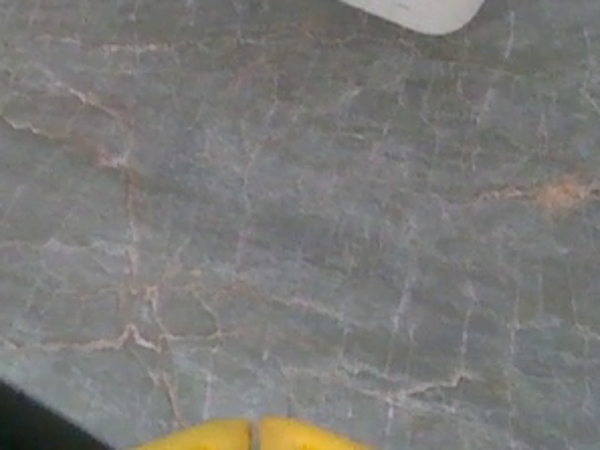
What depth does the camera see the surface at (425, 23) at? 0.29 m
Is the surface at (536, 180) in excess of 0.5 m from the lens? Write 1 for yes and 0 for no. 0
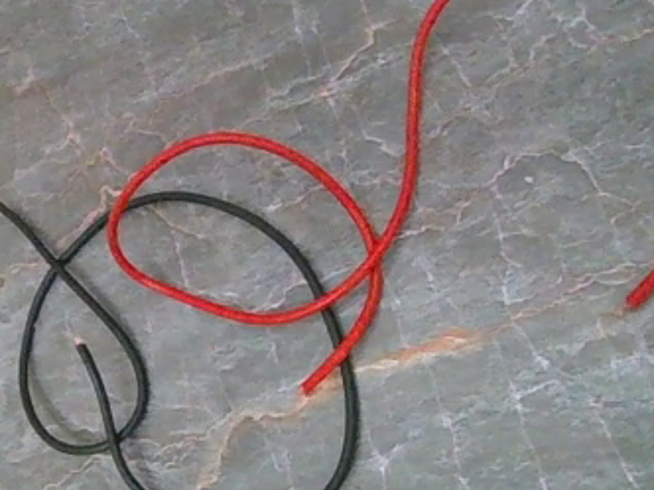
What depth does the camera see the surface at (589, 400) at? 0.20 m
Is the surface at (93, 79) in excess of 0.4 m from the lens? Write 1 for yes and 0 for no. 0
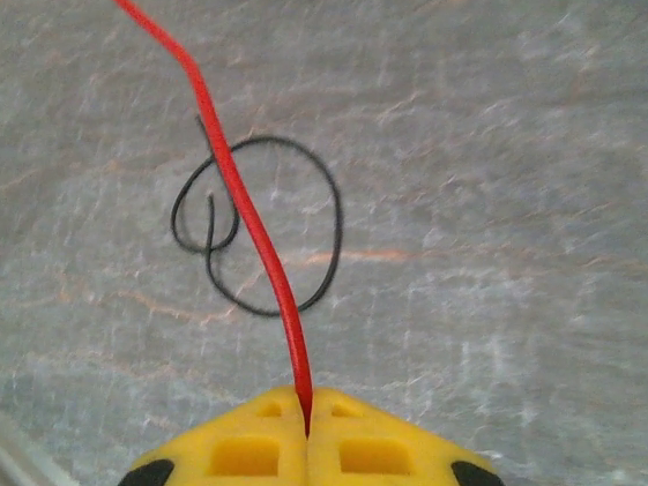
What depth does the camera see the surface at (530, 12) at? 0.25 m
Is the surface at (209, 270) in excess of 0.2 m from the lens? Write 1 for yes and 0 for no. 1
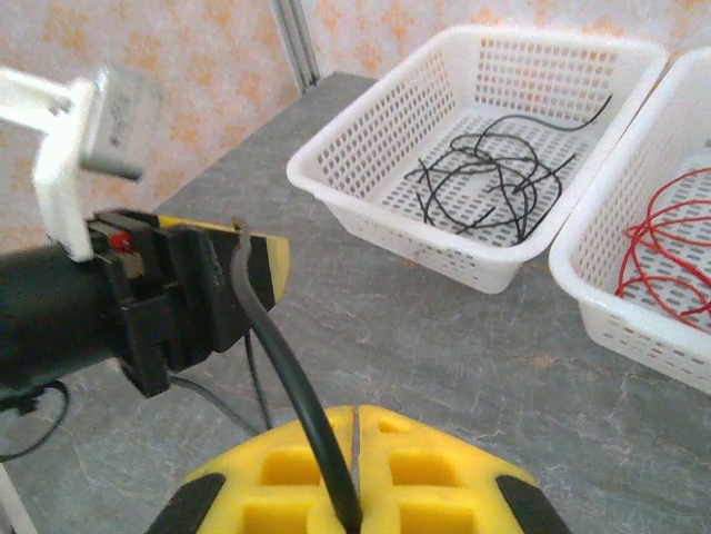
What depth does the camera see the surface at (693, 337) at? 0.25 m
Is the surface at (490, 352) in excess of 0.24 m from the lens? Write 1 for yes and 0 for no. 1
